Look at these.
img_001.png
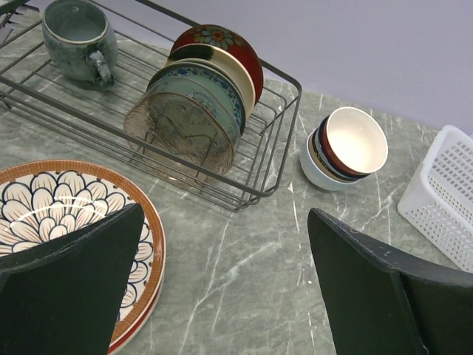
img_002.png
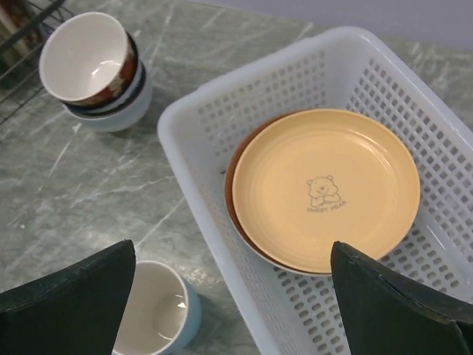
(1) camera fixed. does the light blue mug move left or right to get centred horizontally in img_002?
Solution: Right
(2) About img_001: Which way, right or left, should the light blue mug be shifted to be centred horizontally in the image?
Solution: Right
